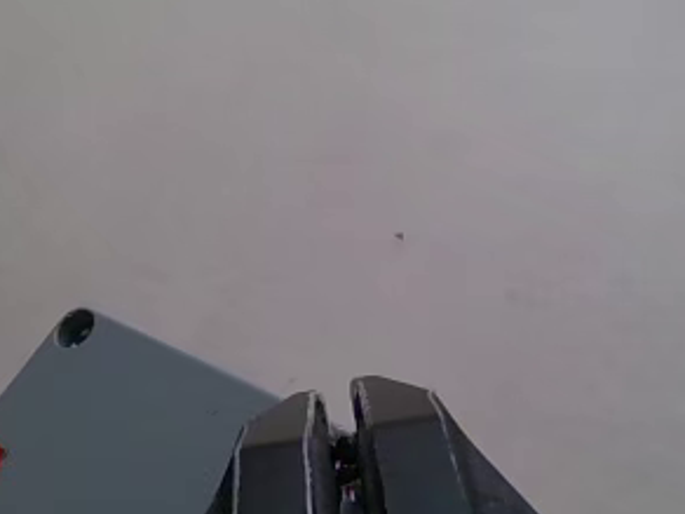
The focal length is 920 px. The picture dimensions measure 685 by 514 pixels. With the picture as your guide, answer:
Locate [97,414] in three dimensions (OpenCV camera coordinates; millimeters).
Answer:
(-34, 22, 125)

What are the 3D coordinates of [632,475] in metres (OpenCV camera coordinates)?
(0.052, 0.039, 0.165)

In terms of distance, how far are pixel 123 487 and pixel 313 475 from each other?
4.0cm

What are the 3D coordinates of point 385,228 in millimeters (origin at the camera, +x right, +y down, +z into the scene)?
(10, -6, 221)

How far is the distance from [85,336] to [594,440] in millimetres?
95

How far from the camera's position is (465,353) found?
192mm

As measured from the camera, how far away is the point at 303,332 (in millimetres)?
207

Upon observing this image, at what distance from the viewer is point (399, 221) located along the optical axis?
22.1cm

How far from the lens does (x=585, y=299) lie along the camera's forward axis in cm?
19.3

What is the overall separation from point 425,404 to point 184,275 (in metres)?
0.14

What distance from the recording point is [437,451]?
0.08 meters

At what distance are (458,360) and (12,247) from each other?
0.13 metres

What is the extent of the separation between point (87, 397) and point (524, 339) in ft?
0.32

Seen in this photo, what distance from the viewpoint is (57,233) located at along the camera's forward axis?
9.95 inches

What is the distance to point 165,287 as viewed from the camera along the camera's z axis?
22.9 centimetres

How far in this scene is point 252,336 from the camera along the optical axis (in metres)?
0.21

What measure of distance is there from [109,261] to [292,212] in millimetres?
51

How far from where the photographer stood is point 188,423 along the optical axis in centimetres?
12.3
